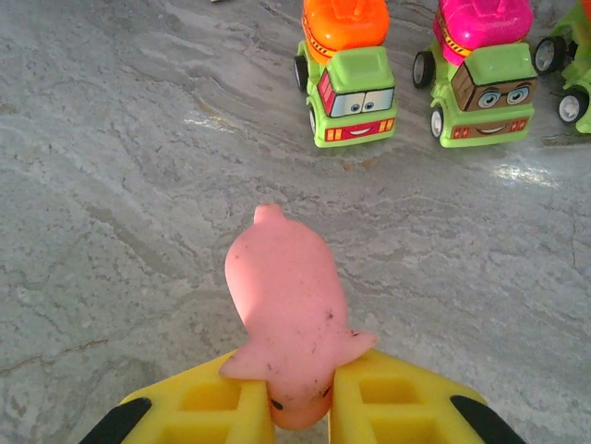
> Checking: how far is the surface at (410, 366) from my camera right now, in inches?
The camera sees the surface at (410, 366) at a depth of 3.0 inches.
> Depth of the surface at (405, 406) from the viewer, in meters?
The z-distance from the camera to the surface at (405, 406) is 0.061 meters.
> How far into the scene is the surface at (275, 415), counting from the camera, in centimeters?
From where the picture was taken, the surface at (275, 415) is about 7.7 centimeters away.
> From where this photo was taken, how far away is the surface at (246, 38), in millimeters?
The z-distance from the camera to the surface at (246, 38) is 154 millimeters.
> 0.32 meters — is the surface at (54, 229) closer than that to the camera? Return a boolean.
True
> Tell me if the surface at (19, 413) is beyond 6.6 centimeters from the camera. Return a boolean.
True
